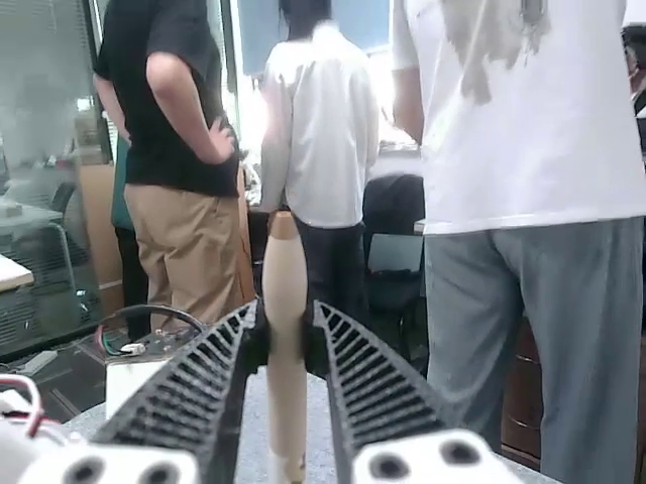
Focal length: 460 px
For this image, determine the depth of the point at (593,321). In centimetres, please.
59.1 centimetres.
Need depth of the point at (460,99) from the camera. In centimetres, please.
61.5 centimetres.
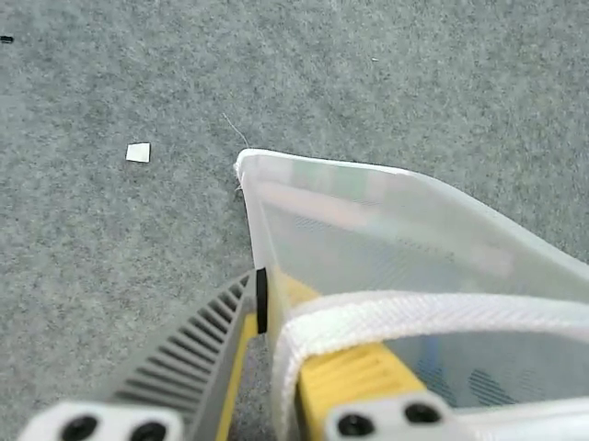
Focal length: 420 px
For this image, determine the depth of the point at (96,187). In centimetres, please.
27.0 centimetres.
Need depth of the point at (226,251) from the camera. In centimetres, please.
28.3 centimetres.
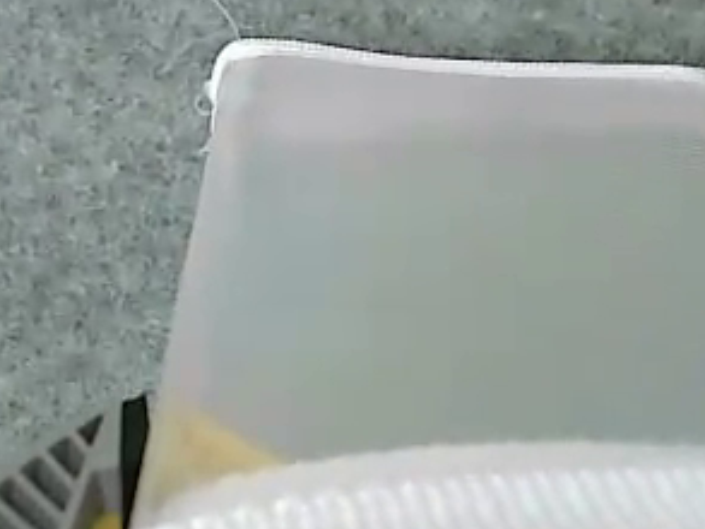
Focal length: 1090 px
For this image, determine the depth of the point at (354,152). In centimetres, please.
20.1 centimetres.
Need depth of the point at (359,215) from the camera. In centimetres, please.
20.1 centimetres.
